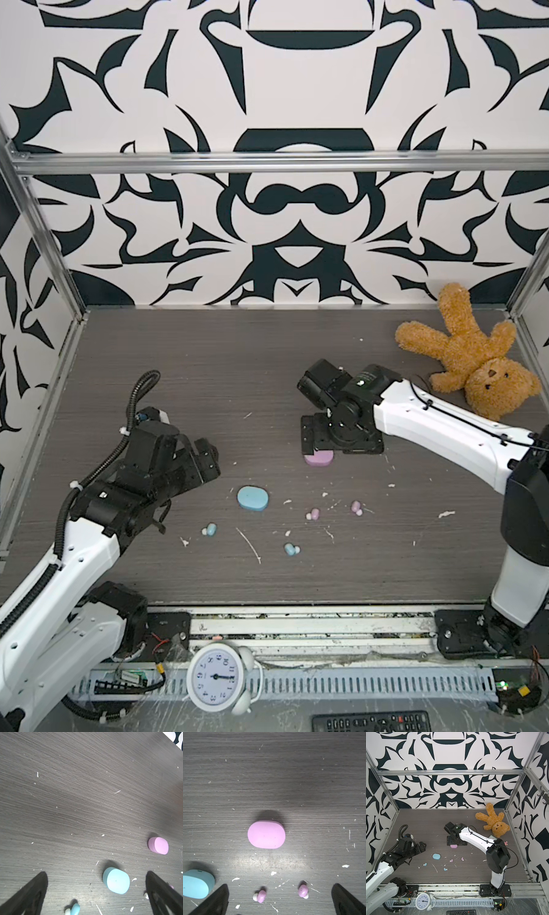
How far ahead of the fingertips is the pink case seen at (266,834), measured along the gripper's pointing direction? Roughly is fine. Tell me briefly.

Around 76 mm to go.

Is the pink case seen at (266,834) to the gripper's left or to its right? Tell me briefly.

Left, no doubt.

